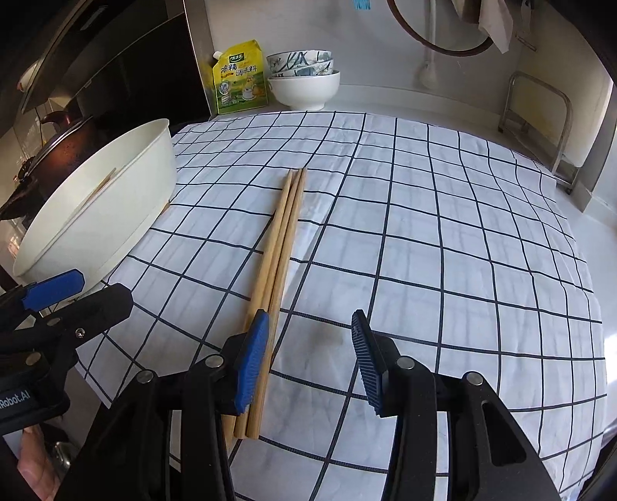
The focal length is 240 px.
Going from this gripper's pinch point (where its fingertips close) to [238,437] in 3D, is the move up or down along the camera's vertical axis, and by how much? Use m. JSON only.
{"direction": "down", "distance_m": 0.055}

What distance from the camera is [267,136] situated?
31.0 centimetres

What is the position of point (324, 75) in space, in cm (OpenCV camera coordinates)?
(2.5, -31.3, 30.4)

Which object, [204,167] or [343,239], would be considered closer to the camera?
[343,239]

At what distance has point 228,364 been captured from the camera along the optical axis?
0.244 feet

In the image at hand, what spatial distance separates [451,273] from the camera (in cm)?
15.0

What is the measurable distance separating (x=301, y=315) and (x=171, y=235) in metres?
0.153

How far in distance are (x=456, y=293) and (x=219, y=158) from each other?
0.315 meters

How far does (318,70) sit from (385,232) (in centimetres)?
32.3

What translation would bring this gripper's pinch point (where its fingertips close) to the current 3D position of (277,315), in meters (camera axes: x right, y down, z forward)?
(-0.021, -0.004, 0.013)

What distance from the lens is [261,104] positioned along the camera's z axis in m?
0.436

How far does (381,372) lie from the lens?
0.237 feet

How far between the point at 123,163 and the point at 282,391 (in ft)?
1.399

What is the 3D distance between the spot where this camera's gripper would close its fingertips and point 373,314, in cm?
3.9

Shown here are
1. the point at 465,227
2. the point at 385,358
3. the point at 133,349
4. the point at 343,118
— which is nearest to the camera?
the point at 385,358

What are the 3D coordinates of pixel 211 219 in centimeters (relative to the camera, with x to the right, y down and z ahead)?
(-9.2, -4.1, 20.6)

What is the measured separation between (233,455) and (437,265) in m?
0.180

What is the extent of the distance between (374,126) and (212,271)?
28.8 cm

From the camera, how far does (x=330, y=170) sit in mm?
237

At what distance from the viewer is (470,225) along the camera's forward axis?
0.580ft

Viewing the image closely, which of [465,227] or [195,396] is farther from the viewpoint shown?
[465,227]

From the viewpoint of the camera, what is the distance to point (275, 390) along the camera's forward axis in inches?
4.57

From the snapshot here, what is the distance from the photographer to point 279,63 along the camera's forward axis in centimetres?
28.7

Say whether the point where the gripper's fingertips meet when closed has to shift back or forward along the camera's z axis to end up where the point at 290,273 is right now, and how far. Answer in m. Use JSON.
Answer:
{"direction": "forward", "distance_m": 0.033}

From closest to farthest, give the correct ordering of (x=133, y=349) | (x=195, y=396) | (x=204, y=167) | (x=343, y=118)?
(x=195, y=396)
(x=133, y=349)
(x=204, y=167)
(x=343, y=118)

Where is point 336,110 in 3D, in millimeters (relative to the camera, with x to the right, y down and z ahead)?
(51, -292, 382)

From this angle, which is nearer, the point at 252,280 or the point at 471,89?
the point at 252,280
